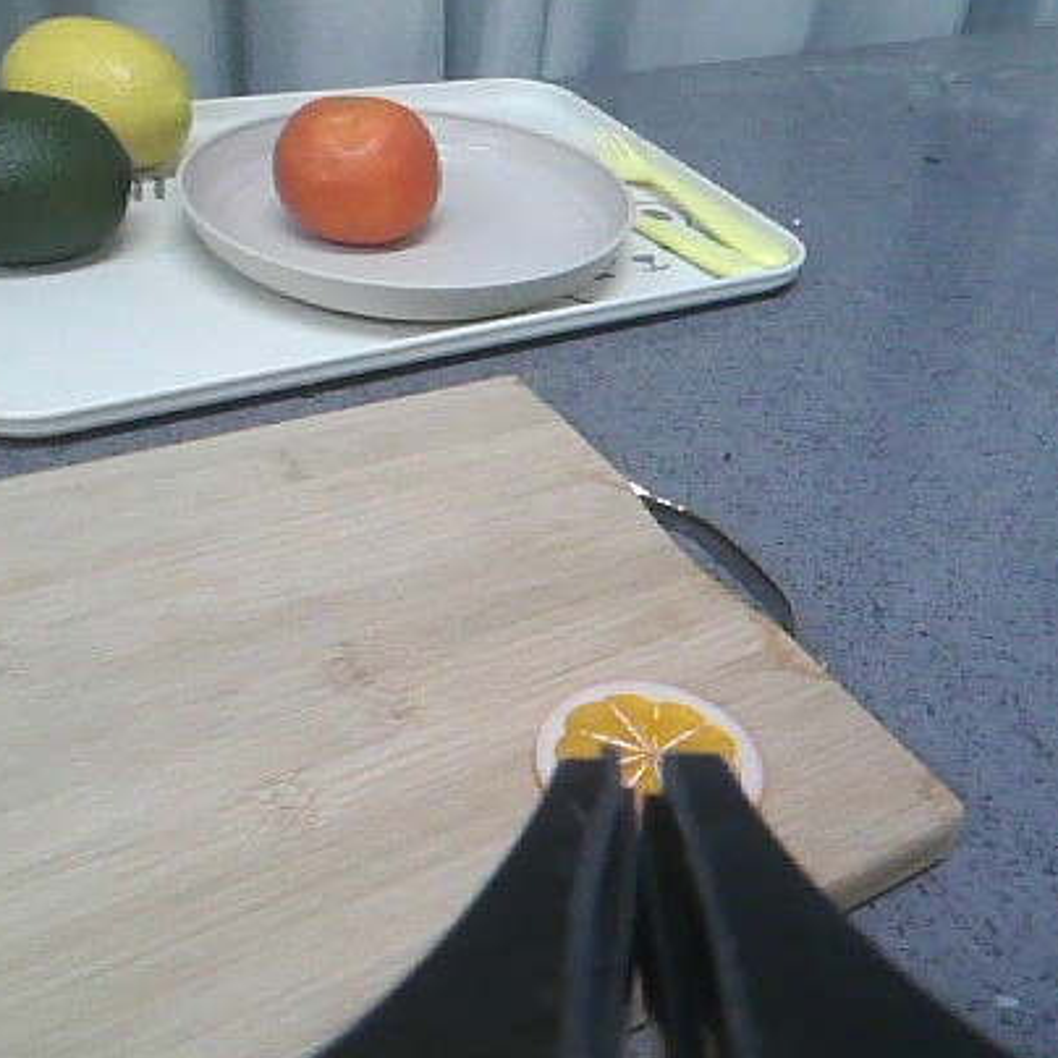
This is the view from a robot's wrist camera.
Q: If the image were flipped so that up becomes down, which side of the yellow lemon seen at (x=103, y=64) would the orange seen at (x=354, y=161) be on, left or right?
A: right
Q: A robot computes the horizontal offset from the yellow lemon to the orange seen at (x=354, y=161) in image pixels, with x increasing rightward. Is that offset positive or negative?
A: positive
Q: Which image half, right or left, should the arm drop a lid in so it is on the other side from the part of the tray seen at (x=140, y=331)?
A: right
